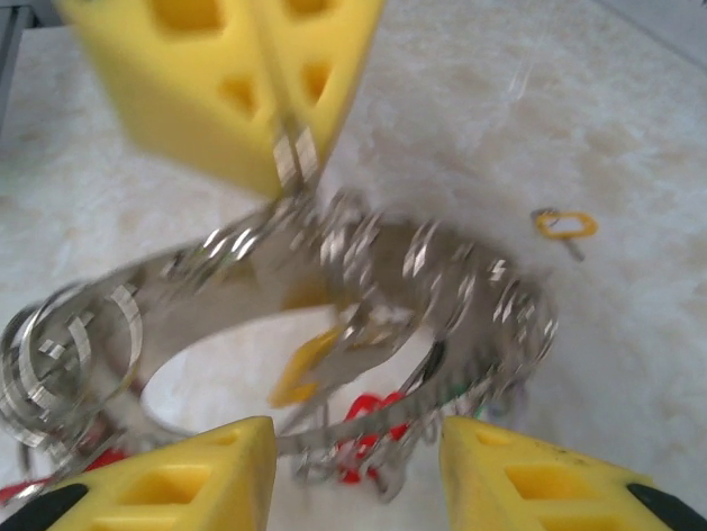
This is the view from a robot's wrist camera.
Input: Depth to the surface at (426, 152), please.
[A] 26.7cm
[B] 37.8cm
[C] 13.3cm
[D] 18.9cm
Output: B
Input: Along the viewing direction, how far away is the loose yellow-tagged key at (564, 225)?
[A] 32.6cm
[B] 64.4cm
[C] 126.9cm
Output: A
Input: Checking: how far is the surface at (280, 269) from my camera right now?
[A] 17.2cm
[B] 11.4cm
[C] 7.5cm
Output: C
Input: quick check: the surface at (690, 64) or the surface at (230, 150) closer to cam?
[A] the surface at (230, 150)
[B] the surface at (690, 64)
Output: A
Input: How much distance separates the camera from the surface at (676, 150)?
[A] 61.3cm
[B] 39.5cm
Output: B
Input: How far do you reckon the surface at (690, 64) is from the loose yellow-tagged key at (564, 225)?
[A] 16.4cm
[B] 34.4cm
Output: B
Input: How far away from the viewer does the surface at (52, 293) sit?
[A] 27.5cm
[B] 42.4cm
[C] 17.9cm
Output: A
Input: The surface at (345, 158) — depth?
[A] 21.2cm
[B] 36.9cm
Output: B
